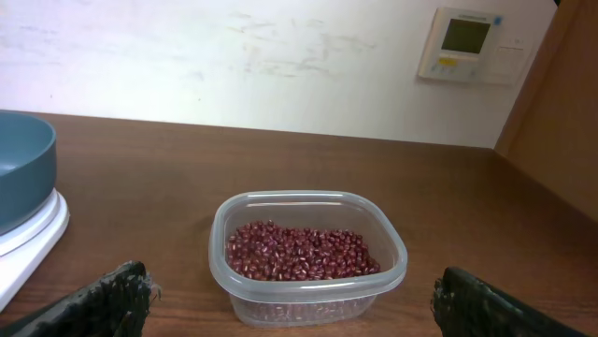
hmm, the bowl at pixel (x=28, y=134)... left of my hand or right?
left
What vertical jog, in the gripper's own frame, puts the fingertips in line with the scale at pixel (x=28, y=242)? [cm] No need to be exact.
down 10
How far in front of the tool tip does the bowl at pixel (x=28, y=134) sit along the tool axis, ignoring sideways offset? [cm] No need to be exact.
23
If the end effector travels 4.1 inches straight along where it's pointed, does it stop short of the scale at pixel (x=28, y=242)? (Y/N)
Y
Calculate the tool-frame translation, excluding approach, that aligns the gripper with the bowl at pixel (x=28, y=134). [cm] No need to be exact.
left 28, down 3
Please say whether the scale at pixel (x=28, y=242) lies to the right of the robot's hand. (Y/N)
N
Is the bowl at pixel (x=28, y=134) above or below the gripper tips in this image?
above
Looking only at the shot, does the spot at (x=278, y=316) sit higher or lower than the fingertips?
lower
